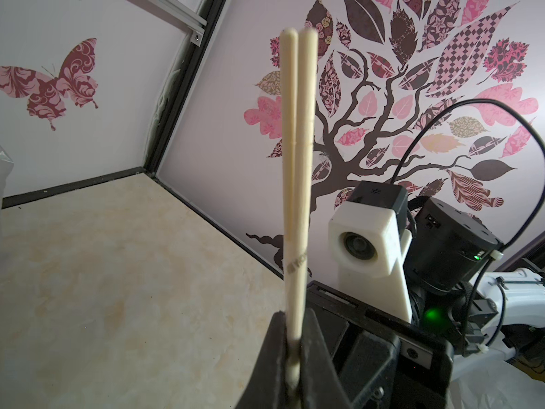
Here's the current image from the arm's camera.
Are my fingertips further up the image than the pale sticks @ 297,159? No.
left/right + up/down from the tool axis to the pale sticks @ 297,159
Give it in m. Move 0.002 meters to the right and 0.068 meters up.
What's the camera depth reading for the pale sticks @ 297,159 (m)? About 0.064 meters from the camera.
